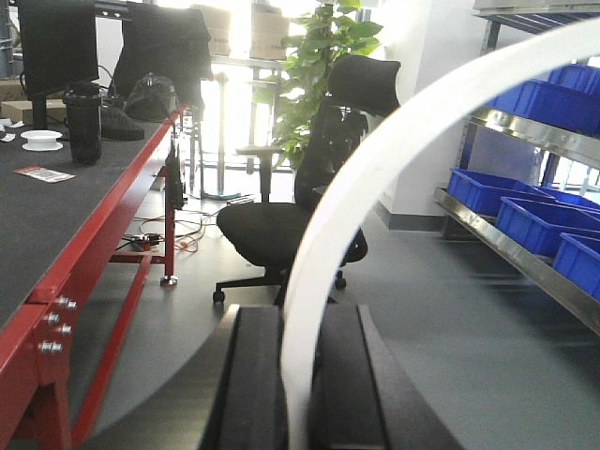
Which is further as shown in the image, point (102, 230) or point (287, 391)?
point (102, 230)

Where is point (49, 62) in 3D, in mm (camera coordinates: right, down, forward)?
(-664, -393, 1298)

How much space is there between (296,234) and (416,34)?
154.8 cm

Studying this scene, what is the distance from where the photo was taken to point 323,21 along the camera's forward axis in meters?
2.918

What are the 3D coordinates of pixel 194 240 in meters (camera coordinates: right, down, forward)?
(-0.528, 0.203, 2.594)

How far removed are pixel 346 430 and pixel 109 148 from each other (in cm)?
146.1

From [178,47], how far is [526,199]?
6.041 ft

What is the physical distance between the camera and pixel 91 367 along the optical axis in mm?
1610

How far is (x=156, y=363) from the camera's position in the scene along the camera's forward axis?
5.501 ft

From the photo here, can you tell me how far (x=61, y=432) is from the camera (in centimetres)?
74.2

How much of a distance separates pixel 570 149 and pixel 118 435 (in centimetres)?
206.6

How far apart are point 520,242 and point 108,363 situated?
1.735 metres

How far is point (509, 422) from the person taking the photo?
1.566 m

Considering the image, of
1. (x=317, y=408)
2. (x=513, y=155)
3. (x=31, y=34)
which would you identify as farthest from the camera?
(x=513, y=155)

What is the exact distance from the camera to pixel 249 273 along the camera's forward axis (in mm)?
2301

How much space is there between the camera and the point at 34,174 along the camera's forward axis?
1.138 metres

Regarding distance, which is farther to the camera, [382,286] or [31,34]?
[382,286]

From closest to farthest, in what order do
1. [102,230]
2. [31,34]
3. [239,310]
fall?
[239,310], [102,230], [31,34]

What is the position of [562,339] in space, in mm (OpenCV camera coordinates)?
(1179, 587, 2021)

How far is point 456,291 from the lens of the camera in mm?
2323

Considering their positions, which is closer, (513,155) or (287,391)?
(287,391)

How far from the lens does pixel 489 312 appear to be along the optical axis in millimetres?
2172

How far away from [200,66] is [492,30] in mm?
1548
